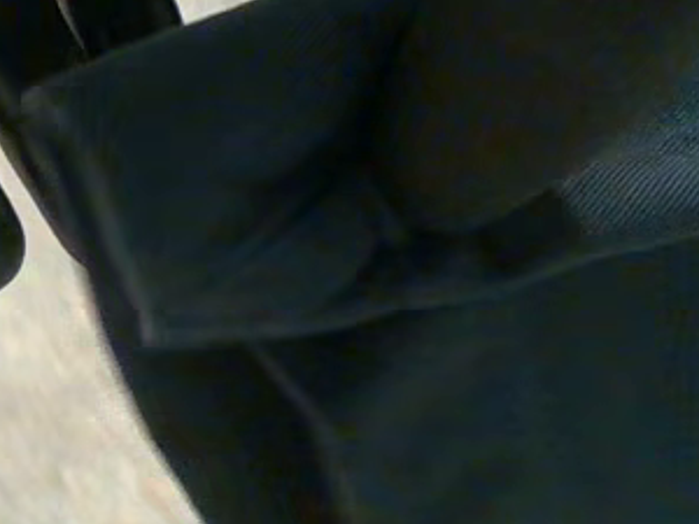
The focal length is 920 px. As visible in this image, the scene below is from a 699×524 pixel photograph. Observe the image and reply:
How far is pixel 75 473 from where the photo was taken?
67.8 centimetres

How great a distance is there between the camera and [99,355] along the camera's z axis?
0.690 m

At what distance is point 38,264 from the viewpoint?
67.5cm

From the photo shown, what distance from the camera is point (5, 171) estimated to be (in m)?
0.667

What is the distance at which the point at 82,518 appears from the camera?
26.67 inches

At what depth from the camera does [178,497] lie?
0.711 metres

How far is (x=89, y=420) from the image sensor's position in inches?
26.95

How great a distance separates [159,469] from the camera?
0.706 meters
